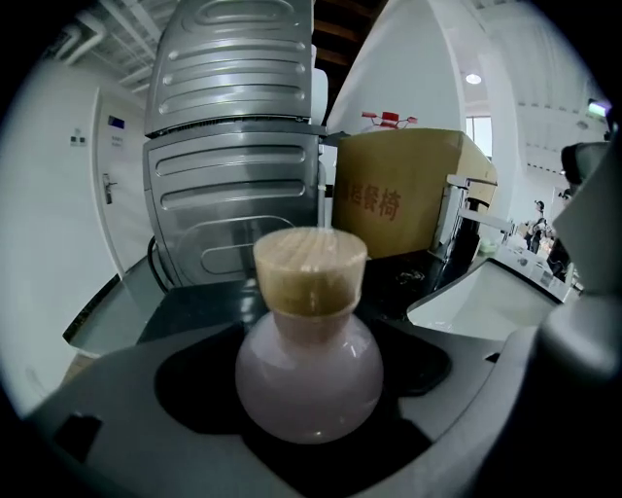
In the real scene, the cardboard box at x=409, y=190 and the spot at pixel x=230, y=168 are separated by 18.5 in, point to point.
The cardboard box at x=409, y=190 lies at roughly 13.2 in from the camera.
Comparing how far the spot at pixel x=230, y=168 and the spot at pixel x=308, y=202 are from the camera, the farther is the spot at pixel x=308, y=202.
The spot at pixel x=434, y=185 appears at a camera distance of 10.6 in.
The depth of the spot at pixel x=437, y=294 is 6.6 in.
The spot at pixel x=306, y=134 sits 13.4 in from the camera.
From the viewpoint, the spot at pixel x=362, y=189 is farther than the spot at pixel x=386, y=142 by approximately 6.2 in.
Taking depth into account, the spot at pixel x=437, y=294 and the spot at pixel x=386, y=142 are 17.3 in apart.
